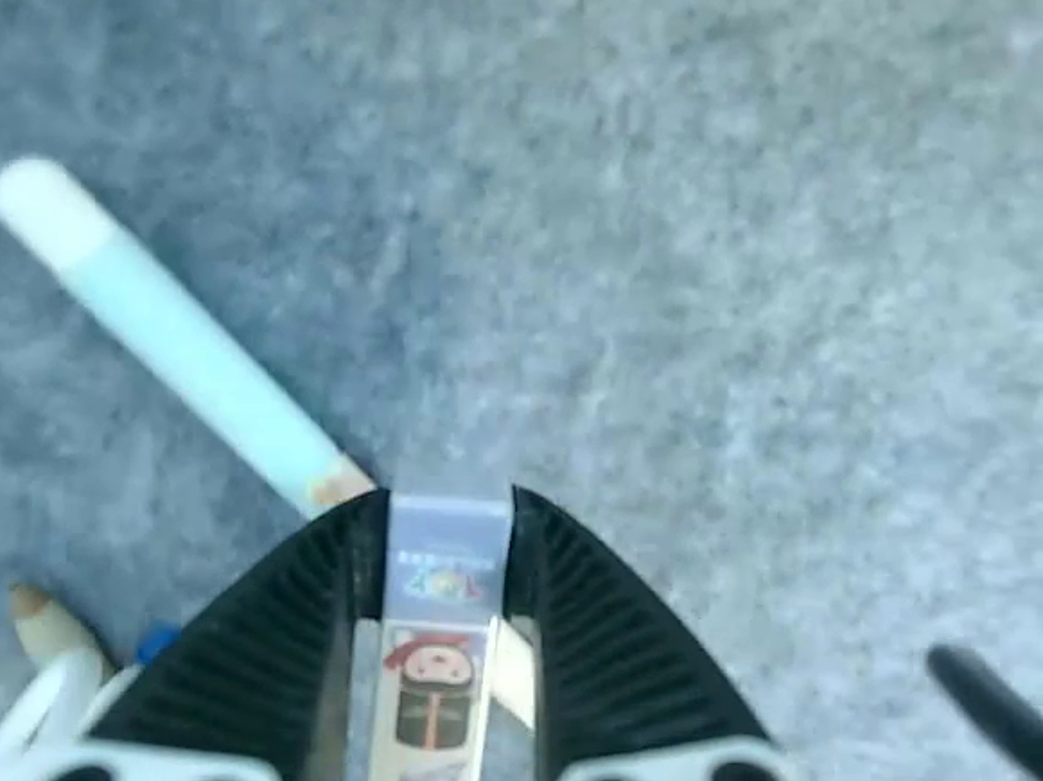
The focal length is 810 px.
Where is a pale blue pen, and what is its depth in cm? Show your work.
Position in the image: (166, 352)
Opposite edges: (147, 367), (206, 308)
Apparent size = √((206 - 147)² + (367 - 308)²) = 83 px
Physical size ≈ 1.3 cm
Distance = focal length × physical size / apparent size = 810 × 1.3 / 83 = 12.7 cm
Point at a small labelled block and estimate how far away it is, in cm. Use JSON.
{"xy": [442, 640], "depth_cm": 12.1}
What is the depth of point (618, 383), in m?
0.138
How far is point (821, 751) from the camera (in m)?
0.181
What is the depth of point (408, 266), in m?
0.129
